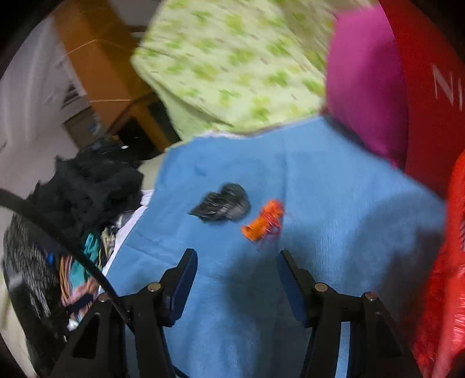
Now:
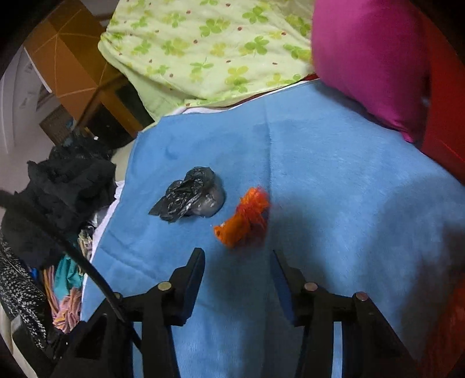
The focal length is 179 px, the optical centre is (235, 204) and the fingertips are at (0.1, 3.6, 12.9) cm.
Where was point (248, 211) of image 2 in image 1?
[269, 216]
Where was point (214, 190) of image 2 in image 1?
[243, 200]
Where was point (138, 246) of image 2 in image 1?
[169, 242]
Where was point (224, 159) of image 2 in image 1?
[249, 178]
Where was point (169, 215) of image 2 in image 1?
[207, 215]
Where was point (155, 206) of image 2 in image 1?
[195, 208]
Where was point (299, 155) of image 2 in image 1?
[308, 178]
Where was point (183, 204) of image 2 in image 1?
[218, 208]
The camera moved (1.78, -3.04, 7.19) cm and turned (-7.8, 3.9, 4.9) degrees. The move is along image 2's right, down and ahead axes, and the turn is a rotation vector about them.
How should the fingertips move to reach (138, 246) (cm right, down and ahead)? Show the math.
Match in image 1: (169, 242)
Lens distortion: too large to triangulate
Estimated depth ≈ 30.2 cm
Right of the camera ≈ -18.7 cm
Down from the camera ≈ 8.2 cm
From the fingertips = (right, down, depth) − fingertips = (-18.7, 8.2, 30.2) − (0.1, 3.6, 12.9) = (-18.8, 4.6, 17.3) cm
Would the fingertips close on that exact spot? no
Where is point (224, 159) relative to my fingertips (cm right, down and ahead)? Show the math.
Match in image 1: (249, 178)
Lens distortion: small
Without the rotation = (249, 178) rotated by (7.8, -3.9, -4.9) degrees = (234, 152)
Parallax in x = 234 − 224 = 10 px
Pixels from centre = 234 − 235 = -1 px
Depth = (focal length × move right − pixels from centre × move ahead) ÷ parallax = (179 × 1.78 − (-1) × 7.19) ÷ 10 = (318.62 − (-7.19)) ÷ 10 = 325.81 ÷ 10 = 32.6 cm
Right of the camera = (x − centre x) × depth ÷ focal length = (224 − 235) × 32.6 ÷ 179 = -2.0 cm
Down from the camera = (y − centre y) × depth ÷ focal length = (159 − 204) × 32.6 ÷ 179 = -8.2 cm
From the fingertips = (right, down, depth) − fingertips = (-2.0, -8.2, 32.6) − (0.1, 3.6, 12.9) = (-2.1, -11.8, 19.7) cm
Would the fingertips close on that exact spot? no
